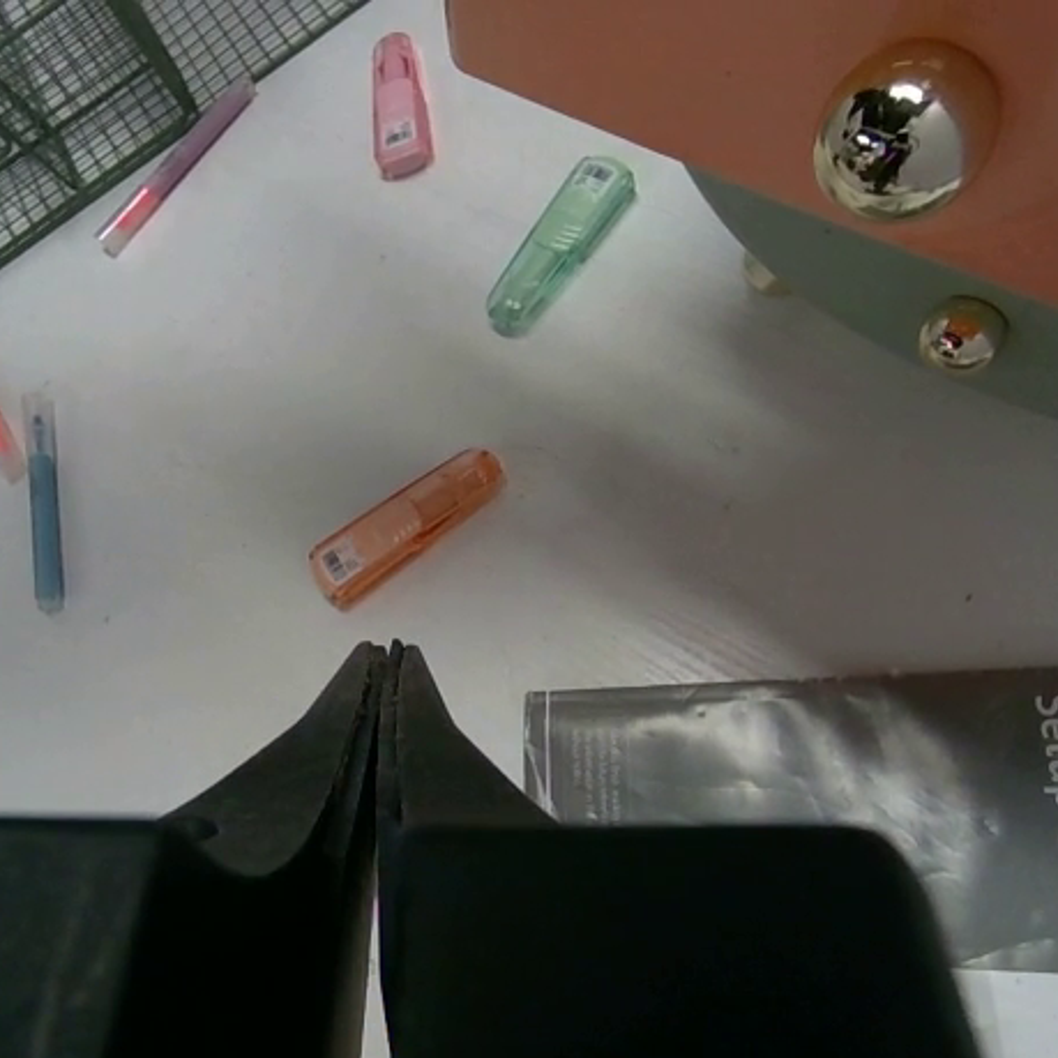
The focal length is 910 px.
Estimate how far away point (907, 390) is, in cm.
31.7
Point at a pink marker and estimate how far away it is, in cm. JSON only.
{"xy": [404, 125], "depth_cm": 42.2}
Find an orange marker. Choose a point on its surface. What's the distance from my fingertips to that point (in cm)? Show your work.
Where the fingertips would meet: pixel (388, 667), depth: about 14.9 cm
Orange marker: pixel (363, 554), depth: about 35.4 cm
Forward = object depth - fingertip depth = 35.4 - 14.9 = 20.5 cm
Right of the fingertips: about -1.9 cm
Down from the fingertips: about -2.1 cm
Straight-line distance = sqrt(forward^2 + right^2 + down^2) = sqrt(20.5^2 + (-1.9)^2 + (-2.1)^2) = 20.7 cm
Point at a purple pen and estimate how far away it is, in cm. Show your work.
Location: (141, 206)
Edges: (104, 248), (250, 78)
Span in the image = sqrt((250 - 104)^2 + (248 - 78)^2) = 224 px
Actual span: about 12.0 cm
Depth = focal length * actual span / span in the image = 910 * 12.0 / 224 = 48.8 cm
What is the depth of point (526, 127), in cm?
41.4
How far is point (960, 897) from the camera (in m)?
0.254
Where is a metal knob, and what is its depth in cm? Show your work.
Location: (904, 137)
Edges: (832, 101), (982, 161)
Span in the image = sqrt((982 - 832)^2 + (161 - 101)^2) = 162 px
Actual span: about 2.1 cm
Depth = focal length * actual span / span in the image = 910 * 2.1 / 162 = 11.8 cm
